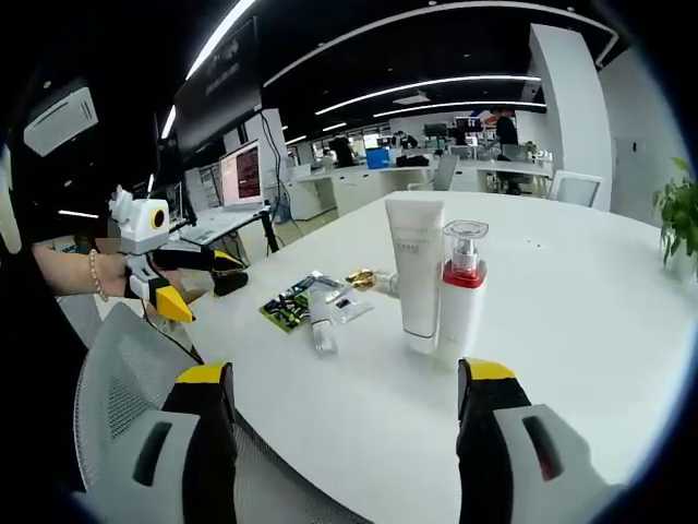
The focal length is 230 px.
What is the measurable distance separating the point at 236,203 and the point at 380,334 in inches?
30.40

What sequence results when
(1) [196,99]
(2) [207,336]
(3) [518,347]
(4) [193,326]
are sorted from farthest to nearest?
(1) [196,99] → (4) [193,326] → (2) [207,336] → (3) [518,347]

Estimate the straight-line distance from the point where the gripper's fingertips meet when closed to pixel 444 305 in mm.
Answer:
115

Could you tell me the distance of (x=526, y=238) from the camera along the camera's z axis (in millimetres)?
464

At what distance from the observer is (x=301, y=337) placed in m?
0.34

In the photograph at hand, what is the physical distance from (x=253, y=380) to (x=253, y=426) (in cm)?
7.7

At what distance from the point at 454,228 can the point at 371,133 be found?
6204 mm

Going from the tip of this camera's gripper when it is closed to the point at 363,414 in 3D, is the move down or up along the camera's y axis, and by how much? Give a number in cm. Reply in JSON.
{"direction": "down", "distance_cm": 10.8}

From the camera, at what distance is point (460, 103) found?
173.92 inches

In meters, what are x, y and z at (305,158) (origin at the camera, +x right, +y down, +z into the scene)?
(-1.026, -2.666, 5.434)

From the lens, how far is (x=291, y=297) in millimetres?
447

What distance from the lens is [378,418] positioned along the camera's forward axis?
0.656 feet

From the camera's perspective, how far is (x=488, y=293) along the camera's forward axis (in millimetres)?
336

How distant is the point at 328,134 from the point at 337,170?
96.38 inches

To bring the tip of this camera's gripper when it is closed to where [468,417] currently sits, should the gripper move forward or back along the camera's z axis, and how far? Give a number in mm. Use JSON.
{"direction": "back", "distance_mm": 68}

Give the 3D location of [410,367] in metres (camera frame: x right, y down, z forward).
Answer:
(0.079, 0.128, 0.254)

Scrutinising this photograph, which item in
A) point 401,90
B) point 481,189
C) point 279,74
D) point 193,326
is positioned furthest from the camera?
point 401,90

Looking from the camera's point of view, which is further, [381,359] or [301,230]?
[301,230]

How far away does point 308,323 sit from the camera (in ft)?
1.21

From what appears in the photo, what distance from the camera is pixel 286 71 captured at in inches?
106.52

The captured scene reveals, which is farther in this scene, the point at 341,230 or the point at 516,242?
the point at 341,230

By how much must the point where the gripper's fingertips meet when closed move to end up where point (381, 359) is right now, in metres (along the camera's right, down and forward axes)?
(0.034, 0.070, 0.148)

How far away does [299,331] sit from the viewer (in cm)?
35.6

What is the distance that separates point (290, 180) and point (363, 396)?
399.0 cm

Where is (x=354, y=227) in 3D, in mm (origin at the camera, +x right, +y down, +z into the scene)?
(31, -121, 786)

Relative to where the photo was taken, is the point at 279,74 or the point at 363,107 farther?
the point at 363,107

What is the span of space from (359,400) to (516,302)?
283 millimetres
